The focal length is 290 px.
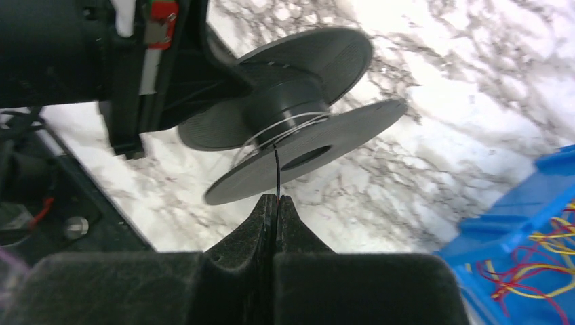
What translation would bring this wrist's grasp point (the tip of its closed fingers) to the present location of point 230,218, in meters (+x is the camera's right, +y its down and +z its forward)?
(-0.072, 0.053, 0.243)

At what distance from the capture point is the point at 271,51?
0.637 feet

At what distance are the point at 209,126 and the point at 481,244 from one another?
29.3cm

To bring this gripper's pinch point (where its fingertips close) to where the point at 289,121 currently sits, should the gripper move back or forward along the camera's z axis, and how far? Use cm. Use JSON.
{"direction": "forward", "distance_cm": 6.4}

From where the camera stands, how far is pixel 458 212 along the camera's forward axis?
386 millimetres

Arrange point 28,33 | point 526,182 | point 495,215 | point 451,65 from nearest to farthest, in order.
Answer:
point 28,33, point 495,215, point 526,182, point 451,65

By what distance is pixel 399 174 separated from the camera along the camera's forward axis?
395 mm

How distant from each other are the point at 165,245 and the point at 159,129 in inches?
10.49

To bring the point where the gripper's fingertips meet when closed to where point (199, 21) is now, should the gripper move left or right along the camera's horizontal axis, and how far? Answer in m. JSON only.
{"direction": "left", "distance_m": 0.030}

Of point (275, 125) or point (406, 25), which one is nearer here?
point (275, 125)

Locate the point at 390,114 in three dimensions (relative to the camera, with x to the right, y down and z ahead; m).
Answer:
(0.076, -0.037, 0.221)

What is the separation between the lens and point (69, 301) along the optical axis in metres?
0.030

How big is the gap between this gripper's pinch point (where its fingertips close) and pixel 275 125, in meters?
0.082

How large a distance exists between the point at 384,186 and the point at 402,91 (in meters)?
0.138

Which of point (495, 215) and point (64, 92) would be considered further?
point (495, 215)

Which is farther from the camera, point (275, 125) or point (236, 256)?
point (275, 125)

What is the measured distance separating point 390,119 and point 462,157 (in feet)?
0.750

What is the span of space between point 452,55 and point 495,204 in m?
0.216

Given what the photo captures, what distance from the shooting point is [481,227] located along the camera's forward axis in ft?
1.070

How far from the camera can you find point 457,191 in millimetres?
390

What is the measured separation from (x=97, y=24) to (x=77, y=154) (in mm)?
386

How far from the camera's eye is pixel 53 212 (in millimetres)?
394

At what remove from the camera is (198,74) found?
157mm

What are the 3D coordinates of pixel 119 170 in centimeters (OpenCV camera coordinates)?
(-23.6, 0.8, 40.6)

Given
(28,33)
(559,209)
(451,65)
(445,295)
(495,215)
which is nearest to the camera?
(445,295)

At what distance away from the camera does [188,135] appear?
0.810 feet

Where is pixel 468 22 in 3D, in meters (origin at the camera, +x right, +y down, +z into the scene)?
(0.264, -0.209, 0.429)
